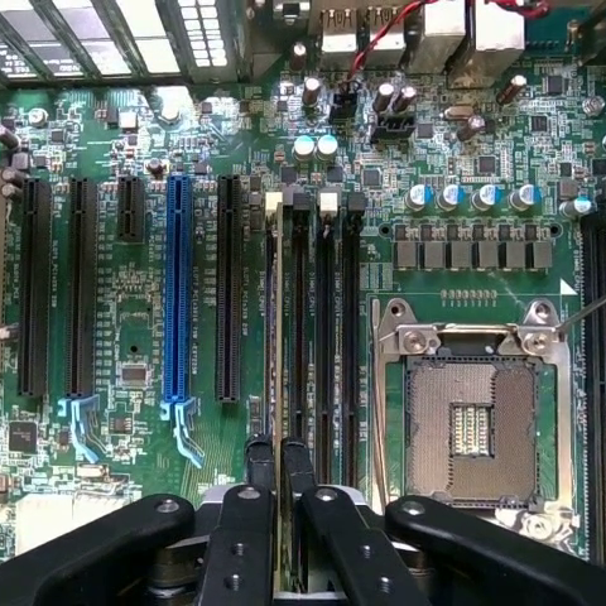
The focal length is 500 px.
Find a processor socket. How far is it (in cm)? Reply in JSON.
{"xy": [480, 423], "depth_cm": 19.3}
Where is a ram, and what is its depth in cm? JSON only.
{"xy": [272, 316], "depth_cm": 20.1}
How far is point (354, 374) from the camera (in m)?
0.20
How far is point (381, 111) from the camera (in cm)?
20.1
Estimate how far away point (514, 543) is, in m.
0.09
